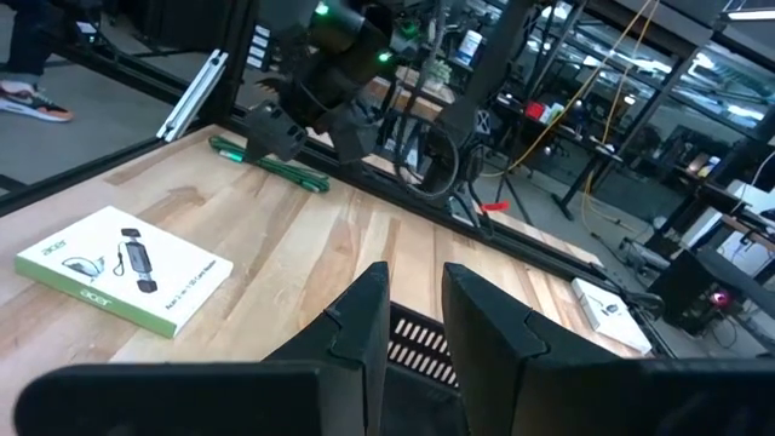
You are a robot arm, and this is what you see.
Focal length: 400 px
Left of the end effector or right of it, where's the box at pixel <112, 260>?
left

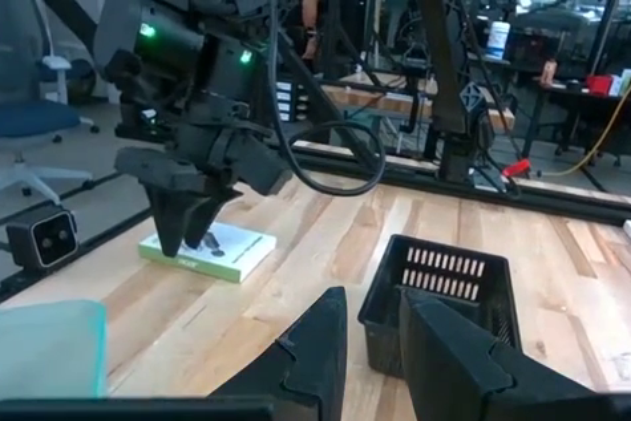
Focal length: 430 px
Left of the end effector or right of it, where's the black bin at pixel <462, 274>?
right

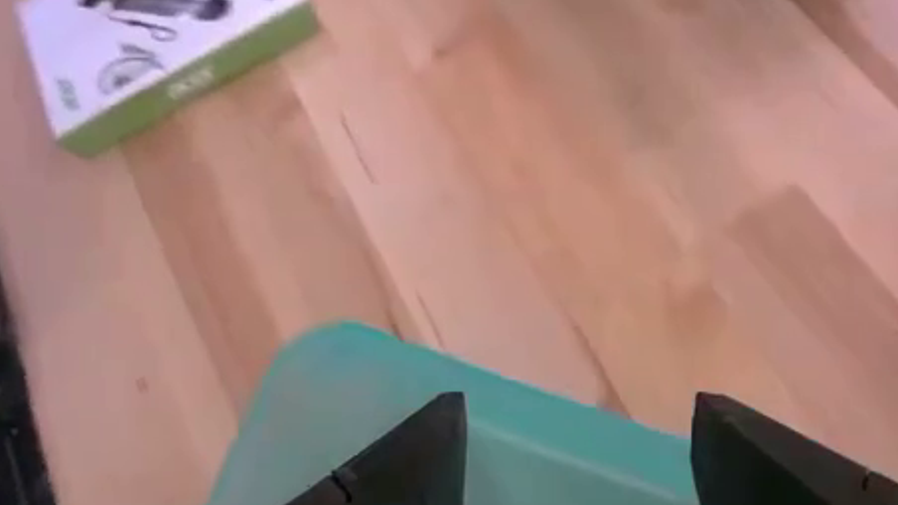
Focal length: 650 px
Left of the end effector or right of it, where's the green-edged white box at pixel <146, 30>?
left

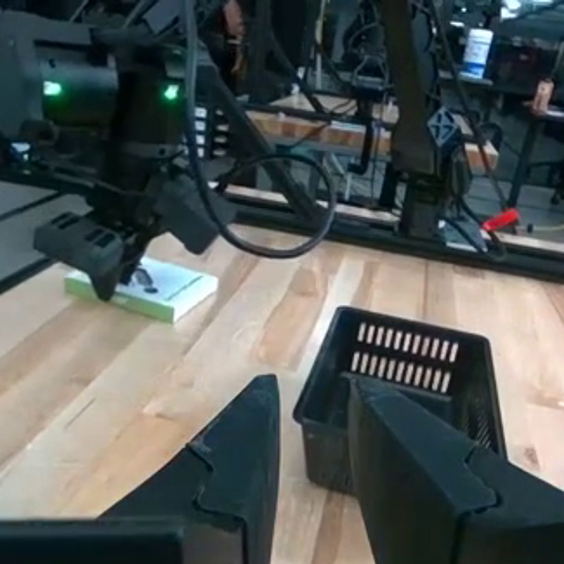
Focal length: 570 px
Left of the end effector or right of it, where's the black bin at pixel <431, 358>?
right

